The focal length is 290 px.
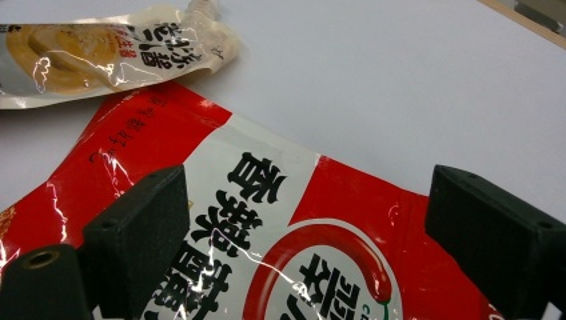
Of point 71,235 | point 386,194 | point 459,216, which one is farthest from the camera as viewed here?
point 386,194

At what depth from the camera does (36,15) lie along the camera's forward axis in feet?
0.639

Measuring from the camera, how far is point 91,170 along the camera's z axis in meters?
0.118

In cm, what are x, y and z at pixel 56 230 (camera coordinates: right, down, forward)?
(-8.2, 2.6, 10.5)

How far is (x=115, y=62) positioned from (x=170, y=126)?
5.0 cm

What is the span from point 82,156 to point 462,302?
0.571 feet

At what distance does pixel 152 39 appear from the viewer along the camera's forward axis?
19.2 cm

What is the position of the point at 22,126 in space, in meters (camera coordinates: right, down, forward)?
(-0.134, -0.017, 0.148)

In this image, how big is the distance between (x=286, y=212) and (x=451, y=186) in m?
0.078

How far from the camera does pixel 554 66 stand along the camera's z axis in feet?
0.905

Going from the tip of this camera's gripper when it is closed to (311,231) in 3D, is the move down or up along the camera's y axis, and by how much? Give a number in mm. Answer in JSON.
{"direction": "down", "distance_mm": 28}

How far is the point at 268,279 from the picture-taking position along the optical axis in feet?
0.399

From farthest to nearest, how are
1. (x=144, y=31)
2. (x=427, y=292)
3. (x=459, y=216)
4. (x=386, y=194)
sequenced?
(x=144, y=31) → (x=386, y=194) → (x=427, y=292) → (x=459, y=216)

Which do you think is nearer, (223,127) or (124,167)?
(124,167)

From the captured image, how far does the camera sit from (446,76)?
23.7 centimetres

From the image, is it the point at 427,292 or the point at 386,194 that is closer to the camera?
the point at 427,292

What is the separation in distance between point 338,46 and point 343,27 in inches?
1.15

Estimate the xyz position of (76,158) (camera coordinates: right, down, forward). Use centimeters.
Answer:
(-8.5, -0.1, 11.9)

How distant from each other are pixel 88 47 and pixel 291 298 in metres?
0.164

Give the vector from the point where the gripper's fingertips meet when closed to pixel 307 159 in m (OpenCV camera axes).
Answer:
(0.006, -0.007, 0.054)

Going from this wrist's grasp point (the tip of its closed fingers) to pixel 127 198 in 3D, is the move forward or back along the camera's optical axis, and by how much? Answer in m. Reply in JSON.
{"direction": "back", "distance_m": 0.041}

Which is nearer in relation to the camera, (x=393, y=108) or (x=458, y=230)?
(x=458, y=230)

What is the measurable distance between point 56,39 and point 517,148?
0.976ft

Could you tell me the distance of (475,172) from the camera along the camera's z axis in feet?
0.611

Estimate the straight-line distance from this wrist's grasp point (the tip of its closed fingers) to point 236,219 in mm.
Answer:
43

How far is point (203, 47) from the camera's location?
7.56 inches

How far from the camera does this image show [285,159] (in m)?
0.161
